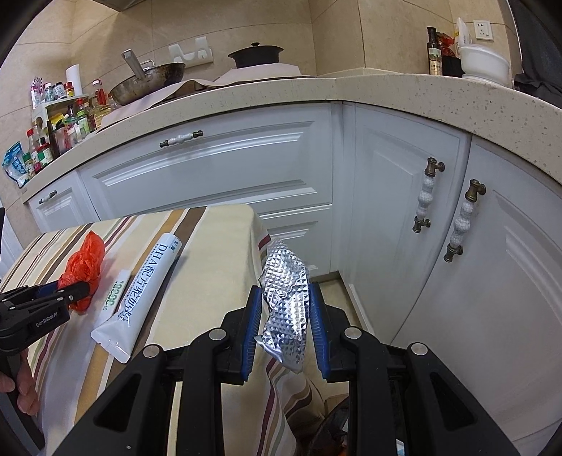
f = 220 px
[INFO] shallower of pixel x=164, y=321 and the crumpled foil wrapper at x=285, y=302: crumpled foil wrapper at x=285, y=302
[INFO] depth reading for pixel x=387, y=288 (inches): 18.0
